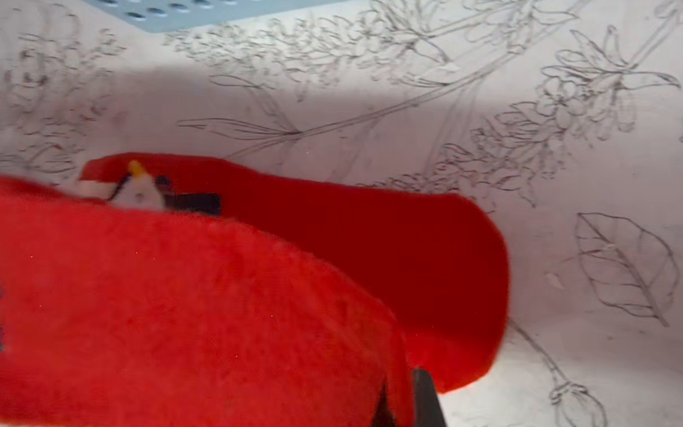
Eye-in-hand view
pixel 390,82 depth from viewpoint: 18.7 cm
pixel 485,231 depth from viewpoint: 16.3 cm
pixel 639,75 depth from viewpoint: 14.0 cm
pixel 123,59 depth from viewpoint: 26.3 cm
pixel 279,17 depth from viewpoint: 21.6 cm
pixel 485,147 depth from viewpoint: 16.7 cm
